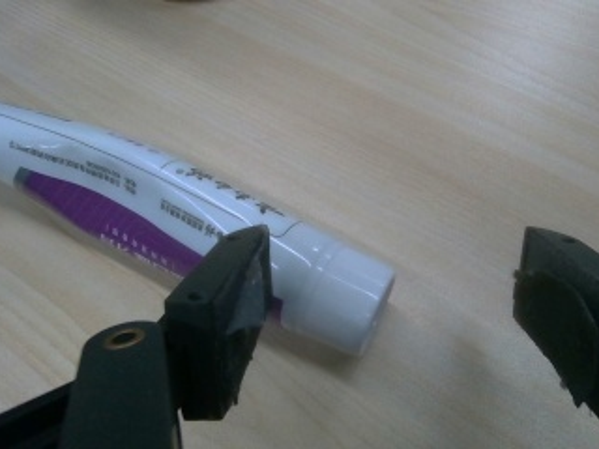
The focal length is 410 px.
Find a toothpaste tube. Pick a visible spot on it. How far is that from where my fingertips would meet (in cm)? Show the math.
Where the fingertips would meet: at (389, 248), depth ≈ 11.2 cm
Toothpaste tube: at (130, 193), depth ≈ 12.3 cm
Ahead = object depth - fingertip depth = 12.3 - 11.2 = 1.1 cm
Right of the fingertips ≈ -7.8 cm
Down from the fingertips ≈ -1.6 cm
Total distance = √(ahead² + right² + down²) = √(1.1² + (-7.8)² + (-1.6)²) = 8.0 cm
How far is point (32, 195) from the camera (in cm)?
13.5
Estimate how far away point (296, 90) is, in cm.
17.8
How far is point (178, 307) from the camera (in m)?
0.062
